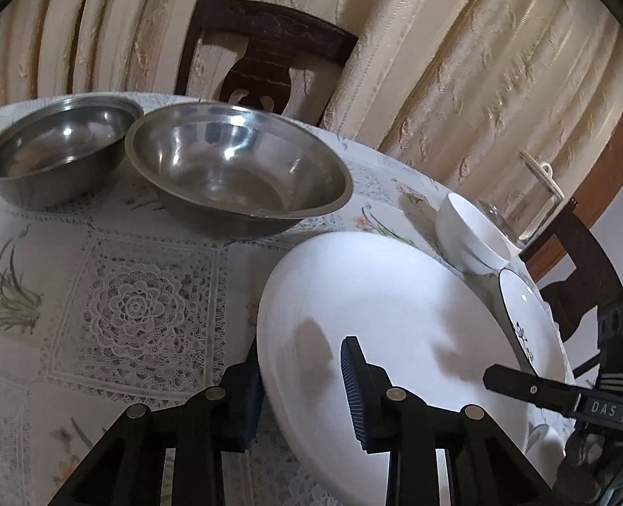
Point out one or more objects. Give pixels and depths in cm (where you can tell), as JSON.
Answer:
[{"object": "glass jar", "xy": [533, 205]}, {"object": "dark chair", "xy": [260, 57], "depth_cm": 45.7}, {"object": "plain white plate", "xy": [390, 308], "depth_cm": 18.0}]

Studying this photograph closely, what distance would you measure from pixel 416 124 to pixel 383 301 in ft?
1.874

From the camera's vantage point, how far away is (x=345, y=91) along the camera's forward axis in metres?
0.463

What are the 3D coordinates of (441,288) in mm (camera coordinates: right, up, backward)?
(107, -28, -200)

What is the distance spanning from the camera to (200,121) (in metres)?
0.182

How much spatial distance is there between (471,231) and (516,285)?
5.38 inches

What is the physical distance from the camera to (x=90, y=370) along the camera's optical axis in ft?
0.267

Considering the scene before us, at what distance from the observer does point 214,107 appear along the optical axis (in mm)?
188

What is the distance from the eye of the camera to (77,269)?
4.23 inches

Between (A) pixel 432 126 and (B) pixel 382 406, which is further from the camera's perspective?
(A) pixel 432 126

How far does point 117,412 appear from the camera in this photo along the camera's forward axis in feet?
0.250

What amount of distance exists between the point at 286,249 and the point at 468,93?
752mm

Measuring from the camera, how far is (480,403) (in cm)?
14.5

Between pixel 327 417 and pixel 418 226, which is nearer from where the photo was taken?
pixel 327 417

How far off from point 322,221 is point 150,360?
0.553ft

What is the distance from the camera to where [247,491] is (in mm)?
76

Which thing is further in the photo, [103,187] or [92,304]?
[103,187]

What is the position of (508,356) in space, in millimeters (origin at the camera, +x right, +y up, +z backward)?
(161, -80, -161)
